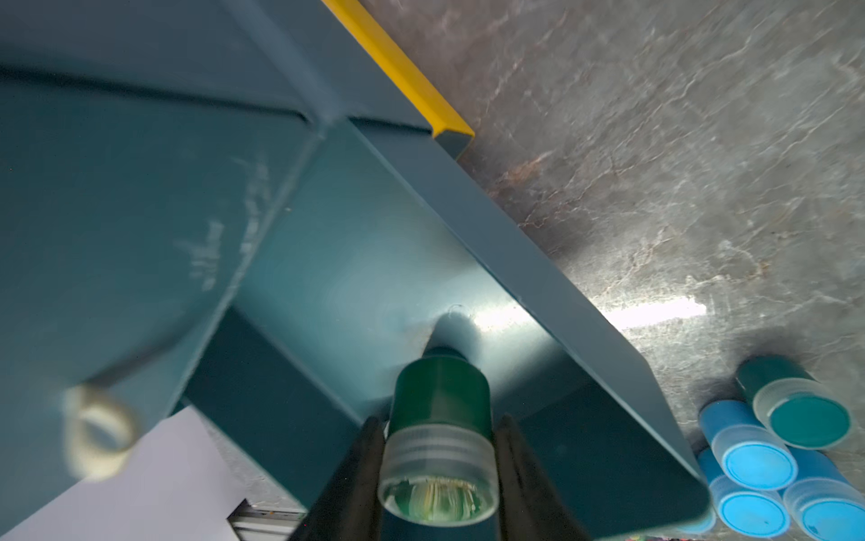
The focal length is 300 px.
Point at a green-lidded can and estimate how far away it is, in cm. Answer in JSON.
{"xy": [439, 476], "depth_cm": 6.9}
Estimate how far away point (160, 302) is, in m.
0.076
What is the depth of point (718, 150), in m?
0.164
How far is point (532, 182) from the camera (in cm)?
20.2
